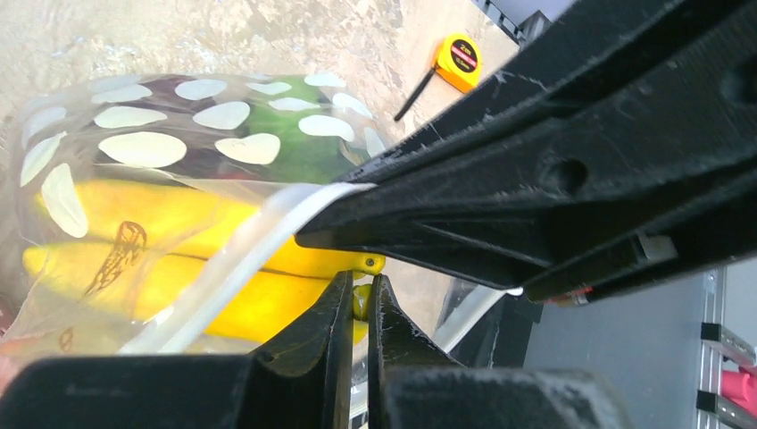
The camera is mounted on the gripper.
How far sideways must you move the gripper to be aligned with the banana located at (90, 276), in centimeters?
left 10.5
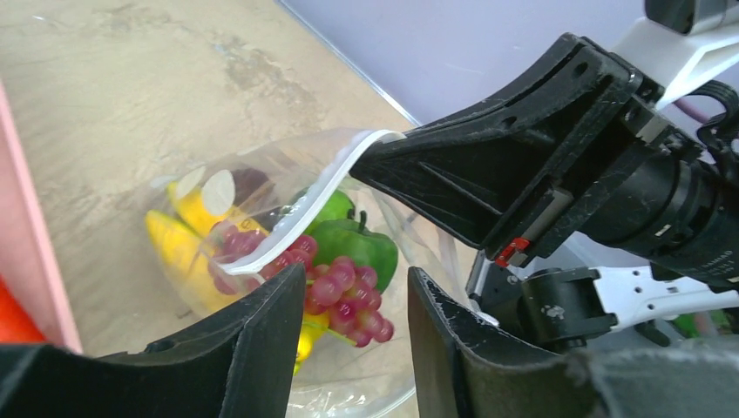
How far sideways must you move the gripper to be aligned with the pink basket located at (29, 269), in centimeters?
left 25.5
